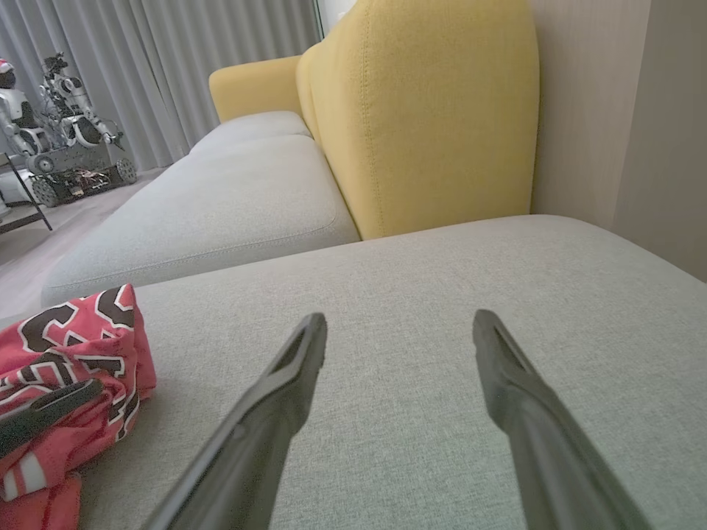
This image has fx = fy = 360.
In camera coordinates, the yellow backrest at (423, 110) has a depth of 54 centimetres.
Between the garment at (71, 346) and pixel (169, 46), the one closer to the camera is the garment at (71, 346).
In this image, the depth of pixel (555, 277) is roughly 33 centimetres.
From the viewpoint of this photo, pixel (163, 440) is 24 centimetres away.
